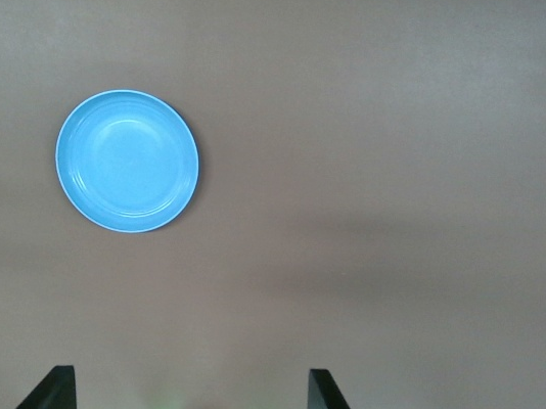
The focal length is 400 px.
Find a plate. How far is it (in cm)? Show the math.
Location: (127, 153)
Opposite edges: (56, 161), (197, 161)
Span in pixels = 197 - 56 = 141 px
Real span: about 19.9 cm
Depth = focal length * real span / span in pixels = 400 * 19.9 / 141 = 56.5 cm
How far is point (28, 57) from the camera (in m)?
0.53
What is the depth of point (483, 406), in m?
0.70
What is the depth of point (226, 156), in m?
0.57
